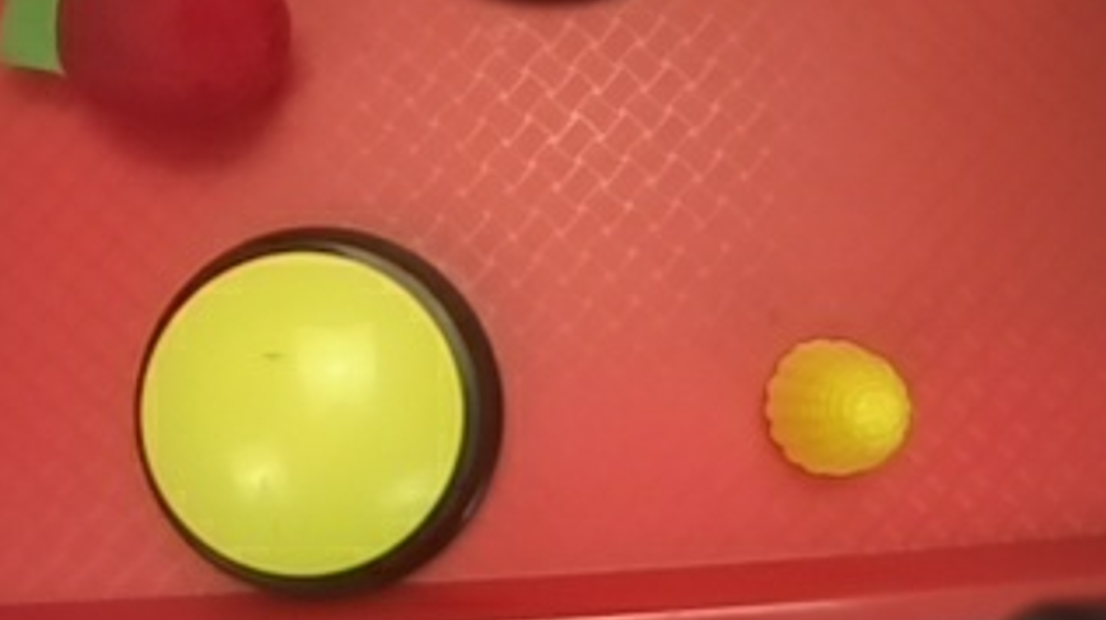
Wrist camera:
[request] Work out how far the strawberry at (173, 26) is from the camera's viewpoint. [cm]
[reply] 23.1 cm
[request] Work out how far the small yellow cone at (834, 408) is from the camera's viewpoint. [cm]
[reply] 24.5 cm
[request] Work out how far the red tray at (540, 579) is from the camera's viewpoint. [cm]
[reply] 27.4 cm
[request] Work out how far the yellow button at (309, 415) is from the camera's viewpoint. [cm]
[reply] 24.2 cm
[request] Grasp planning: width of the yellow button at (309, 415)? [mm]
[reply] 70 mm
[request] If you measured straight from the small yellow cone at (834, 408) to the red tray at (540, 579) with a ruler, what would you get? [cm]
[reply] 8.1 cm
